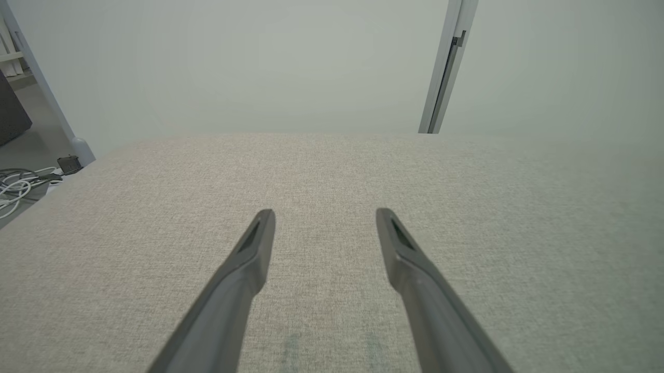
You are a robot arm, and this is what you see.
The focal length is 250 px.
Comparing the spot at column 433, row 299 and the spot at column 567, row 285, the more distant object is the spot at column 567, row 285.
Of the spot at column 452, row 104 and the spot at column 308, row 176, the one in front from the camera's view is the spot at column 308, row 176.
From the viewpoint of this photo, the spot at column 205, row 105 is 65.6 centimeters away.
